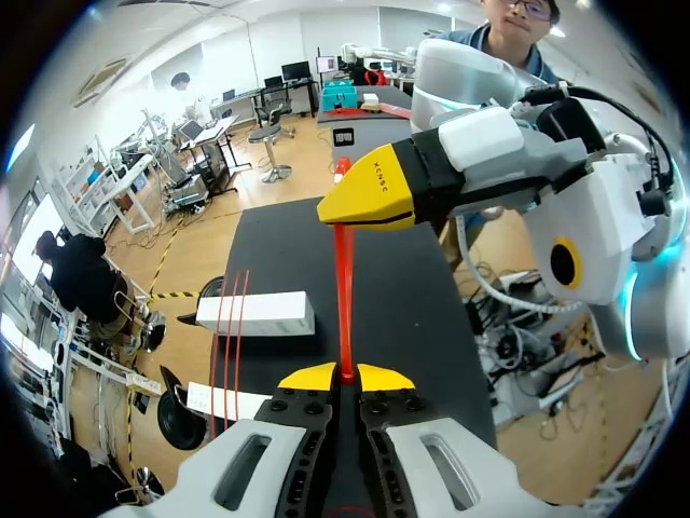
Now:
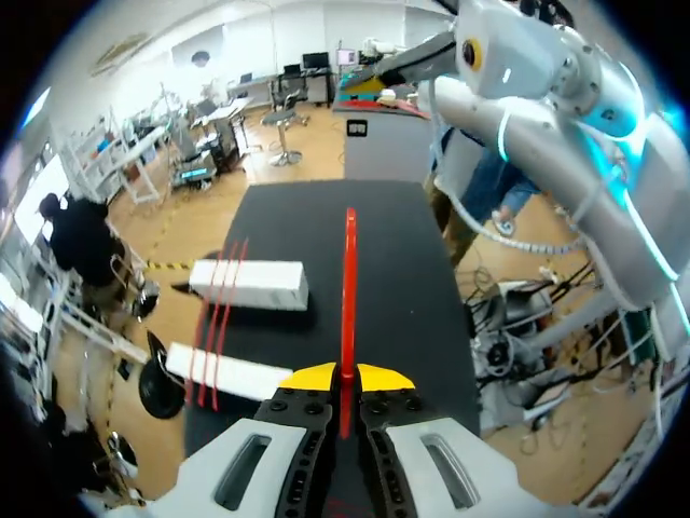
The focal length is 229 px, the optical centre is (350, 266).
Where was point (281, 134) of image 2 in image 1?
[269, 150]
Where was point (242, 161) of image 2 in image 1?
[233, 180]
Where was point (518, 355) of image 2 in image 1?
[526, 346]
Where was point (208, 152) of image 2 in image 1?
[198, 175]
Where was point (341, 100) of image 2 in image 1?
[325, 110]
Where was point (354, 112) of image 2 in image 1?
[339, 121]
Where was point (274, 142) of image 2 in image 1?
[263, 159]
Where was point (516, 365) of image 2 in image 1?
[527, 355]
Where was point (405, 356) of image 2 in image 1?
[415, 368]
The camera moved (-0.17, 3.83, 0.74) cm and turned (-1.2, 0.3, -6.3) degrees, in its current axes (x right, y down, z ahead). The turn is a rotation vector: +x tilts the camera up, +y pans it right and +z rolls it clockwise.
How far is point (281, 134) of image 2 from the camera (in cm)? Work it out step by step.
Same point in image 1: (269, 150)
Lens distortion: too large to triangulate
Depth by eye ≈ 212.5 cm
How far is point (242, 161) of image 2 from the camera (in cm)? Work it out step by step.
Same point in image 1: (233, 180)
Lens distortion: too large to triangulate
Depth by eye ≈ 243.9 cm
